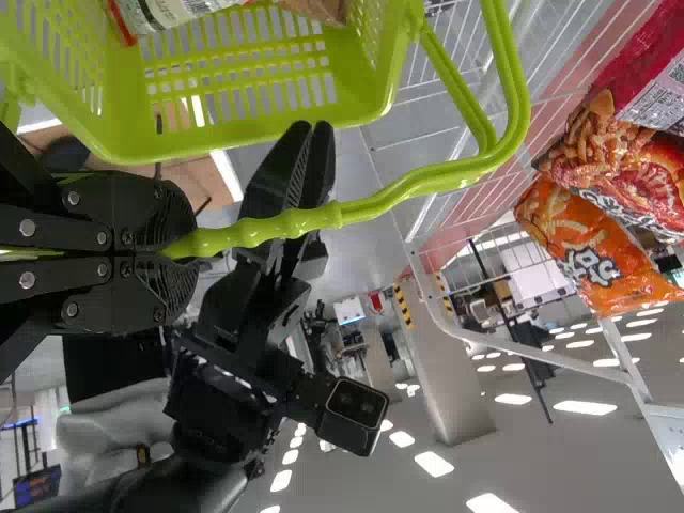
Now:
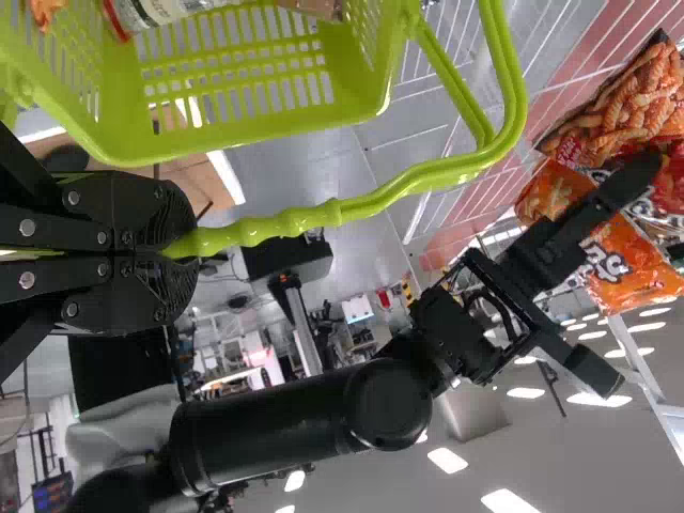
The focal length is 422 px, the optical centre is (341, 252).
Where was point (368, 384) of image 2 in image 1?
moved
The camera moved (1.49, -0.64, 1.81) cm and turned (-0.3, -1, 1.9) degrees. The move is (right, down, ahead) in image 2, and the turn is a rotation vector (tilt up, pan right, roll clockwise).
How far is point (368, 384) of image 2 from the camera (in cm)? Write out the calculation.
Same point in image 1: it moved, so can't triangulate
Depth by eye ~ 34.1 cm
